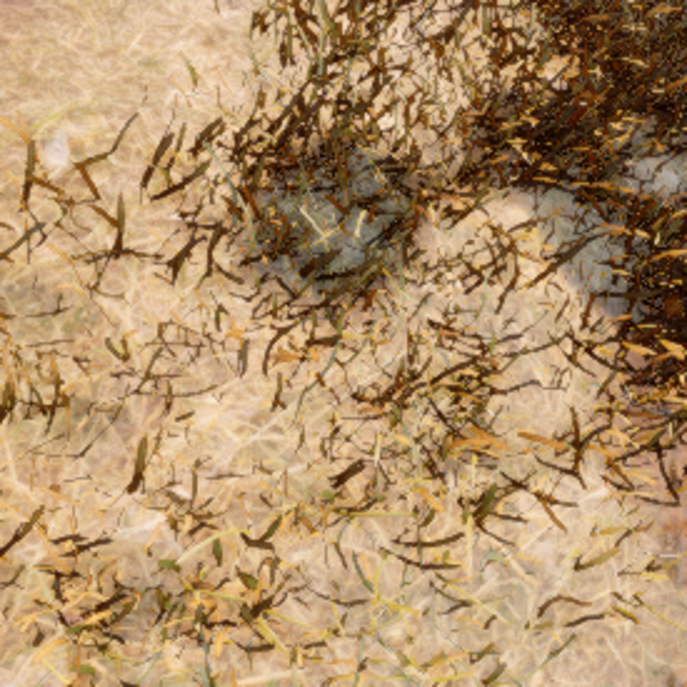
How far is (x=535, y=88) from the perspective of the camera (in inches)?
205

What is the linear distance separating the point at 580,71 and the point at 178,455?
11.6 ft

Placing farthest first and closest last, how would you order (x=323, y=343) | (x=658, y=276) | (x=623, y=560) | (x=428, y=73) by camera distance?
(x=658, y=276) → (x=428, y=73) → (x=623, y=560) → (x=323, y=343)

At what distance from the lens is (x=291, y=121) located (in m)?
4.52

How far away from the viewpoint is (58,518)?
3.82 metres

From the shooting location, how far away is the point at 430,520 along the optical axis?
388 cm

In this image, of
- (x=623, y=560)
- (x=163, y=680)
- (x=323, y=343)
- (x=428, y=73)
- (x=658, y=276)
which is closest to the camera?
(x=163, y=680)

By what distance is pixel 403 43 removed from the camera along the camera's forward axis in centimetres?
507

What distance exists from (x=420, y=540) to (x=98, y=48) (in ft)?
10.5

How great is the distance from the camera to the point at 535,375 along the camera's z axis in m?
4.42

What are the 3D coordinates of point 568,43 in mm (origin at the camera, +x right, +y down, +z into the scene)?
(1602, -2150, 5361)

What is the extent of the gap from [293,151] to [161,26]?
1.11m

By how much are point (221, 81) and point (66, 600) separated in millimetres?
2803

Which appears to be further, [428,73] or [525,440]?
[428,73]

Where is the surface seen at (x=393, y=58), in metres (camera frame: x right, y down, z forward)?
(0.33, -1.82, 5.00)

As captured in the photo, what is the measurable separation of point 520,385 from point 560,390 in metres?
0.42

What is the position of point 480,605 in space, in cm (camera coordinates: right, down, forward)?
(64, 116, 362)

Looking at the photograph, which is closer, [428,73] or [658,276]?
[428,73]

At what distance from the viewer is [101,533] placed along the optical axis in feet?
12.5

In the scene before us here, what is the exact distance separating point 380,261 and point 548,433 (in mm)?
1334

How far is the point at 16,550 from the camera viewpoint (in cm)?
376

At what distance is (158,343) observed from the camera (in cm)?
394

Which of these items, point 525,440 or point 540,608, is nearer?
point 540,608
